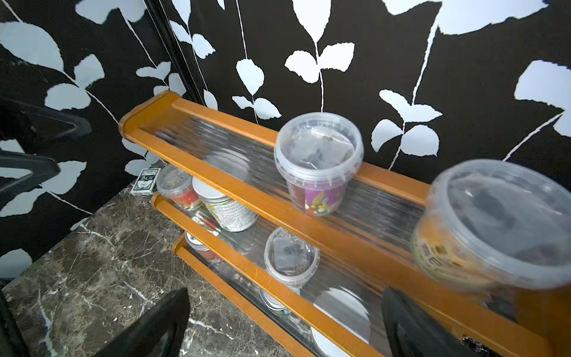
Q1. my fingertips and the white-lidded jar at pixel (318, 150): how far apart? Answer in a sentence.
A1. The white-lidded jar at pixel (318, 150) lies roughly 10 cm from the fingertips.

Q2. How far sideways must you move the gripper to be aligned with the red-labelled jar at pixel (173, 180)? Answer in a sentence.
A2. Lining my fingers up with the red-labelled jar at pixel (173, 180) takes a sideways move of 19 cm to the left.

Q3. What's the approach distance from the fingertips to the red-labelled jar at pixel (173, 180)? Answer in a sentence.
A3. The approach depth from the fingertips to the red-labelled jar at pixel (173, 180) is about 25 cm.

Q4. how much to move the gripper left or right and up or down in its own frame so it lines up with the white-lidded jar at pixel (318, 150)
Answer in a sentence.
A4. Aligning the claw with the white-lidded jar at pixel (318, 150) in the end effector's frame takes 3 cm to the right and 4 cm up.

